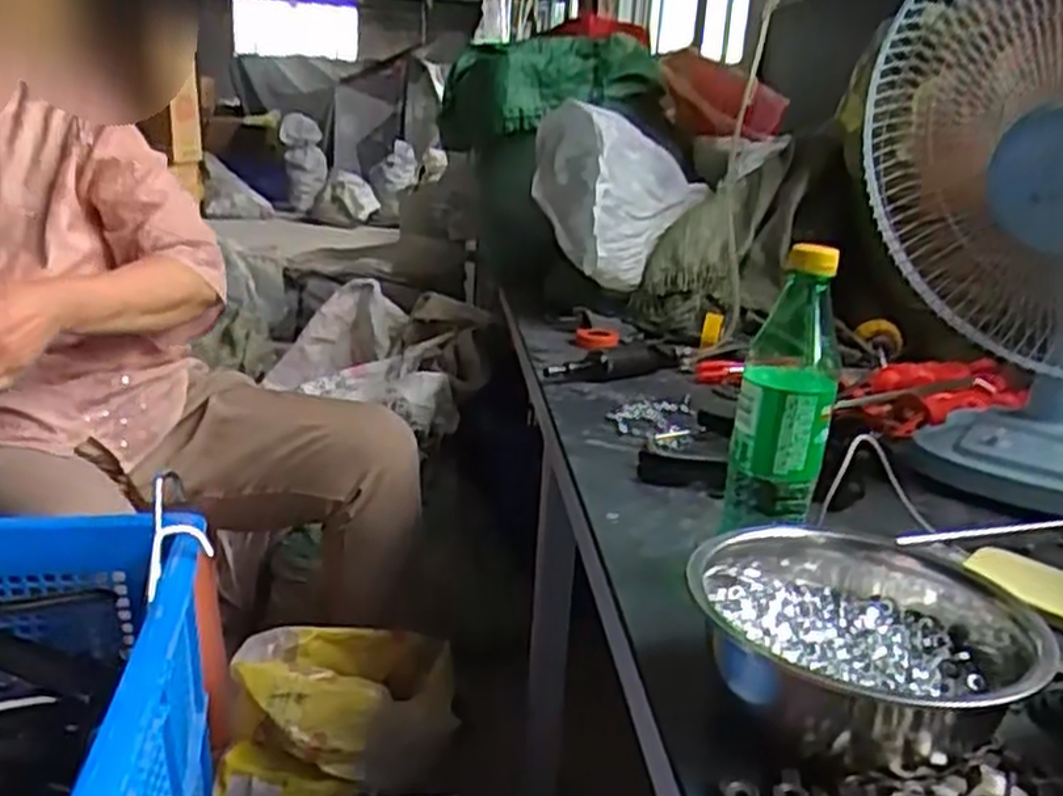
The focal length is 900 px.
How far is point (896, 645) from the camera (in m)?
0.468
